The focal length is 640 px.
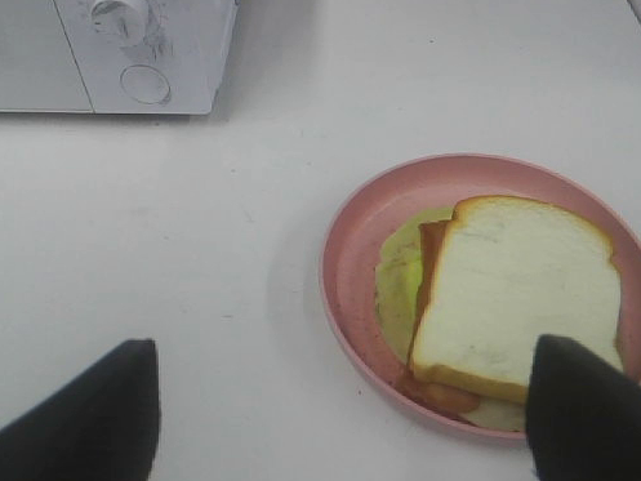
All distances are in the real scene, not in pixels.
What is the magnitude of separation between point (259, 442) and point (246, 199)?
0.183m

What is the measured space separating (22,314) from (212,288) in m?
0.118

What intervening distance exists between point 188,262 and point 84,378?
34.6 centimetres

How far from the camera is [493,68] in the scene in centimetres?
57.3

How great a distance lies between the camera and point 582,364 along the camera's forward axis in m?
0.103

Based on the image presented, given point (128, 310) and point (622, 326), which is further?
point (128, 310)

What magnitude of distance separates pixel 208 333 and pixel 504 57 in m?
0.374

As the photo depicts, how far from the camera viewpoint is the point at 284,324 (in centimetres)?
41.0

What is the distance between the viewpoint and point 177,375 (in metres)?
0.390

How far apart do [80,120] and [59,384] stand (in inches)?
9.41

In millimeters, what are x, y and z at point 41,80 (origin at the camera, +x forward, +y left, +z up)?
(495, 210, 121)

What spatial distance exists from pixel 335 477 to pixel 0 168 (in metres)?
0.346

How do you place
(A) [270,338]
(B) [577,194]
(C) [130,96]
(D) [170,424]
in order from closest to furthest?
(D) [170,424], (A) [270,338], (B) [577,194], (C) [130,96]

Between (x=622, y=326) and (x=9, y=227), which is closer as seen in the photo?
(x=622, y=326)

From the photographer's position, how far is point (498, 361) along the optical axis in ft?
1.094

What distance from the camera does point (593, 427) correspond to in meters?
0.095

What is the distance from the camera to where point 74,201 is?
0.480 m

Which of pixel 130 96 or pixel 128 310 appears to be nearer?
pixel 128 310

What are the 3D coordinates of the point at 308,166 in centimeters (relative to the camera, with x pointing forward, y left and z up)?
(49.7, 0.9, 5.7)

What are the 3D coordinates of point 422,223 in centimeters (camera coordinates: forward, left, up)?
(42.3, -6.7, 1.1)

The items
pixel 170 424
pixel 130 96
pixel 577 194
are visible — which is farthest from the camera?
pixel 130 96

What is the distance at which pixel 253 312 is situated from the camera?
41.6 cm

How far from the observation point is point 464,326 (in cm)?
34.6
